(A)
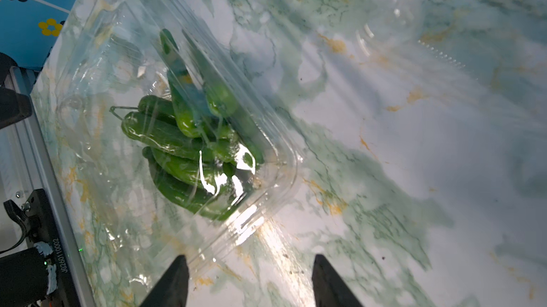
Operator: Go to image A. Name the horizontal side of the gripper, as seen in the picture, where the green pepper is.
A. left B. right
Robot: A
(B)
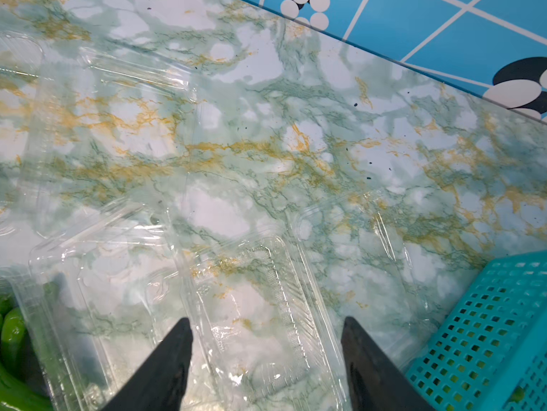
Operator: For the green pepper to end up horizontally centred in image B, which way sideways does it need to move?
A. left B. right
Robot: B
